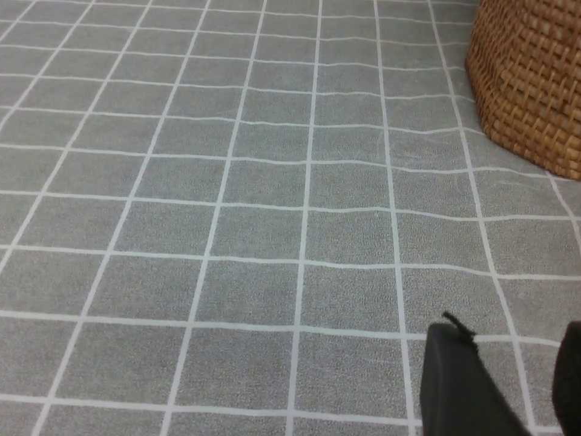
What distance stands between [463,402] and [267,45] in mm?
383

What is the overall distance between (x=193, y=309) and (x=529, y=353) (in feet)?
0.496

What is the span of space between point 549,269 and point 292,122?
6.92 inches

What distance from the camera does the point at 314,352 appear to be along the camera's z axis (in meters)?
0.239

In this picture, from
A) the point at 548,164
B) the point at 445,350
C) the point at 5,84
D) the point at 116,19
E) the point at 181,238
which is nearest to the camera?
the point at 445,350

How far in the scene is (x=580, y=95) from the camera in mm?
293

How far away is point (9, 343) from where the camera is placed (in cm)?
23.9

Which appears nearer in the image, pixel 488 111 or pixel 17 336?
pixel 17 336

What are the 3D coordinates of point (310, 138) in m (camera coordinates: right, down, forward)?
(0.013, -0.050, 0.344)

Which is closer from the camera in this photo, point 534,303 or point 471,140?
point 534,303

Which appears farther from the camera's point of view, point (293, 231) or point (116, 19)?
point (116, 19)

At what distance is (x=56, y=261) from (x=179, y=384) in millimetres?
94

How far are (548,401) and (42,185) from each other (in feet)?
0.903

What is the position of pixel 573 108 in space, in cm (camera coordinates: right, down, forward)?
(15.5, -6.0, 29.9)

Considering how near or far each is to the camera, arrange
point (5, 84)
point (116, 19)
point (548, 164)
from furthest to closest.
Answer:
point (116, 19), point (5, 84), point (548, 164)

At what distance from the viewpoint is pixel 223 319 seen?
250 millimetres

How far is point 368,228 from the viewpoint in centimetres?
29.1

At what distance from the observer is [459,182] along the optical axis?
0.318m

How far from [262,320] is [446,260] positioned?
0.099 metres

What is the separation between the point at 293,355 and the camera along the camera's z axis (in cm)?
23.8

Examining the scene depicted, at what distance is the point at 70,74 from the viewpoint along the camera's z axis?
1.273 feet

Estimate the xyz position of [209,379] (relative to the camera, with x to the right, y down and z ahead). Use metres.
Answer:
(-0.034, 0.068, 0.229)

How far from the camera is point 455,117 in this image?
1.192 feet
